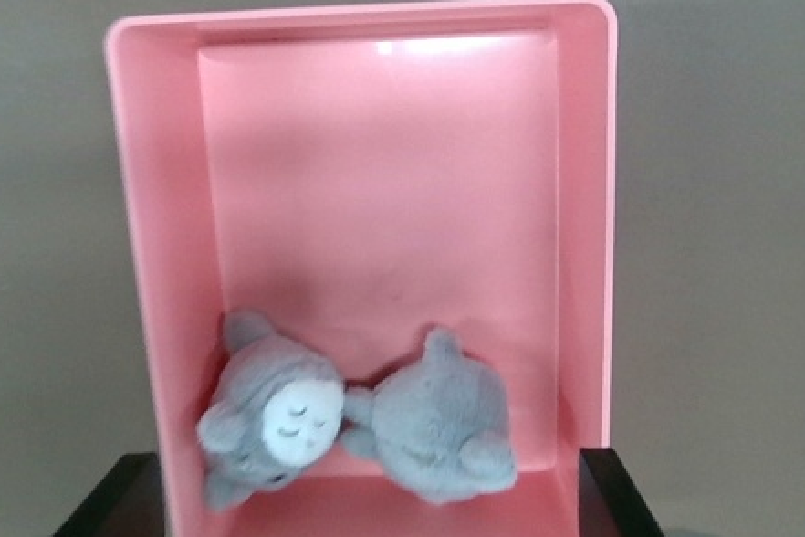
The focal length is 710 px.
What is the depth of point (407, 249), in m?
0.450
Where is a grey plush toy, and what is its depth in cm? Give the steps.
Pixel: (435, 422)
Edges: (394, 373), (479, 492)
Apparent span = √((479 − 394)² + (492 − 373)²) = 146 px
True span ≈ 8.4 cm
Distance = focal length × true span ÷ apparent span = 710 × 8.4 ÷ 146 = 40.8 cm
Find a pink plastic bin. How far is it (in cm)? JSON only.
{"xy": [369, 174], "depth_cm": 43.9}
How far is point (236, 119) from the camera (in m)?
0.435
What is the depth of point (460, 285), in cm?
45.4
